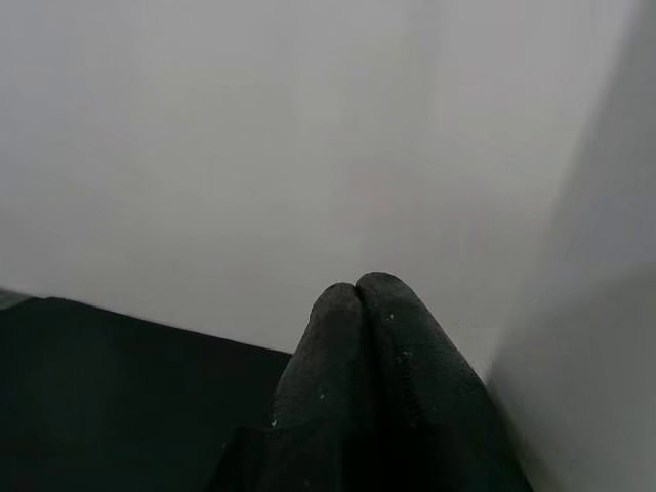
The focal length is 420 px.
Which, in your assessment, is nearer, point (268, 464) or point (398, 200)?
point (268, 464)

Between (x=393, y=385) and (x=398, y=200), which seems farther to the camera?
(x=398, y=200)

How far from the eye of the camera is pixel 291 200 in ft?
1.345

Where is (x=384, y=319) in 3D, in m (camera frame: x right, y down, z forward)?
(0.009, 0.013, 0.075)

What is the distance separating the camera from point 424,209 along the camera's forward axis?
0.381 metres

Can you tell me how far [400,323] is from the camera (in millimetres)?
73

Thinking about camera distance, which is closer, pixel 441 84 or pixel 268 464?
pixel 268 464

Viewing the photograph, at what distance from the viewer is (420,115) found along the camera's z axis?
0.332 meters

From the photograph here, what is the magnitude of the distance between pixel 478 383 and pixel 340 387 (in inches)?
0.87

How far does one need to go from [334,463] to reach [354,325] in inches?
0.91

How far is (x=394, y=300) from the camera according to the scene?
0.079 meters

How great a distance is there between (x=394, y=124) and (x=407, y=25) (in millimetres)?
75

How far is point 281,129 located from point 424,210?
0.490 ft

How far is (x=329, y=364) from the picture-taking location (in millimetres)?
68

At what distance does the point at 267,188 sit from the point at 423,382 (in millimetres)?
362

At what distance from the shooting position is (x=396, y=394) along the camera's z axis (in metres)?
0.066

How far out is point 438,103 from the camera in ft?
1.062

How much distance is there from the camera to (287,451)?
0.199ft

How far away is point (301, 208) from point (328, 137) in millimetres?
81

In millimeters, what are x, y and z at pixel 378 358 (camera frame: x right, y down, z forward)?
(8, 20, 71)

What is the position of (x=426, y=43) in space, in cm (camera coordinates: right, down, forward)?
(6.7, -14.6, 29.9)
